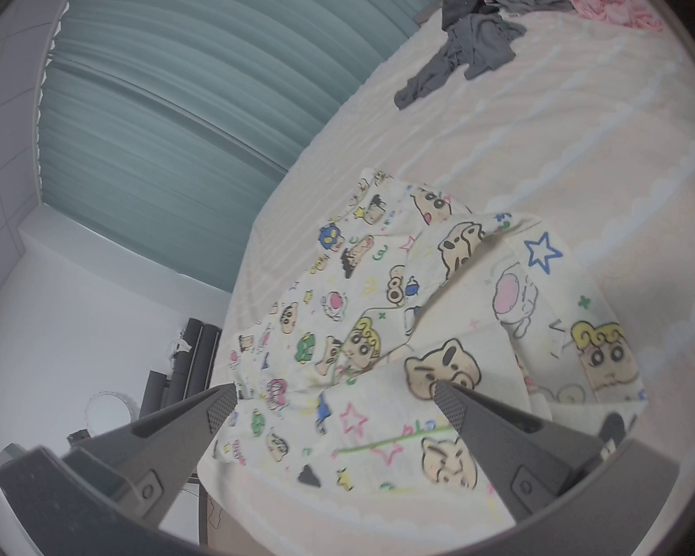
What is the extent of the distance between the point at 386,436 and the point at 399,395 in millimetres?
32

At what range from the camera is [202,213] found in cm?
153.2

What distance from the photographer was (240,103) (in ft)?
3.251

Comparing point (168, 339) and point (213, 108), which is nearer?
point (213, 108)

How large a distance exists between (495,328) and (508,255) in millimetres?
55

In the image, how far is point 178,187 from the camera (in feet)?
4.290

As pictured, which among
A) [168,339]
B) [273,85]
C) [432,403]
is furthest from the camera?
[168,339]

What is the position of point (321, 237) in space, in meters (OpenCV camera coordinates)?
(-0.041, -0.066, 0.339)

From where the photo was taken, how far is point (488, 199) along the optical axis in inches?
6.61

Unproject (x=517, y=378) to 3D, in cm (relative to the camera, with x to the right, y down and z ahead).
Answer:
(10.2, 5.9, 10.1)

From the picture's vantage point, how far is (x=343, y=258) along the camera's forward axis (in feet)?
0.978

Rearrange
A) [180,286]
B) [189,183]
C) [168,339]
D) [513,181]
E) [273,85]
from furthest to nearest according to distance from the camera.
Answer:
[180,286] > [168,339] > [189,183] > [273,85] > [513,181]

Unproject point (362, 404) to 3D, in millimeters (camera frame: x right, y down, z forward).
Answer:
(13, 96, 149)

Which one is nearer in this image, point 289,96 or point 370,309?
point 370,309

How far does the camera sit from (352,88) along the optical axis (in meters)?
1.037

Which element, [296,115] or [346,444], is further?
[296,115]

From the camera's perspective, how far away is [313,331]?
11.66 inches

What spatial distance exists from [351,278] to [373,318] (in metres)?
0.082

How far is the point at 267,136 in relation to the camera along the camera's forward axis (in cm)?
119.6

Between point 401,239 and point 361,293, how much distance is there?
0.248ft

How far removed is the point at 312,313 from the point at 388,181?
0.221 meters

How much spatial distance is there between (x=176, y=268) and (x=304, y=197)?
2.198m

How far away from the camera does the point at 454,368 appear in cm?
12.4
